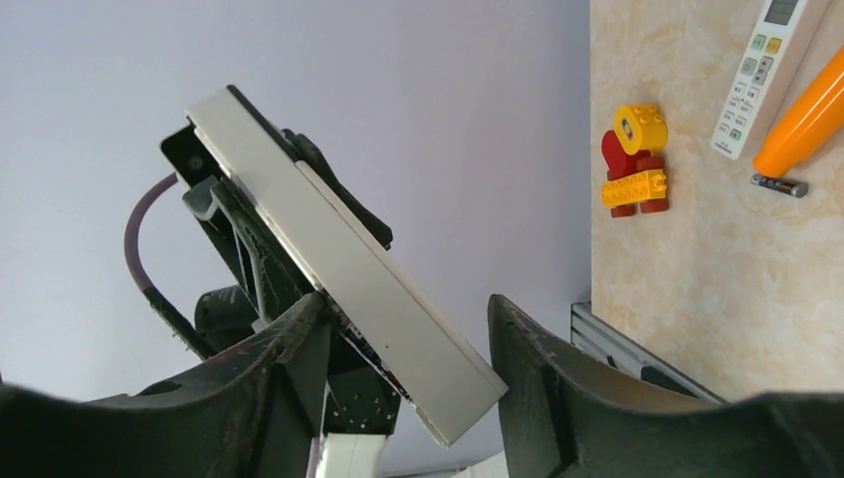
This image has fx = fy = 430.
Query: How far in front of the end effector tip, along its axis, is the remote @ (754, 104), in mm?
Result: 223 millimeters
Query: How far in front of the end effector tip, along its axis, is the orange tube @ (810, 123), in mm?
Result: 168 millimeters
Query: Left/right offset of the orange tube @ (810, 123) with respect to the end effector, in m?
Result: Right: 0.270 meters
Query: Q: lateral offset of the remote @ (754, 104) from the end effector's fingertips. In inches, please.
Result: Right: 10.7 inches
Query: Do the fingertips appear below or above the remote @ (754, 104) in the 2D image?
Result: Below
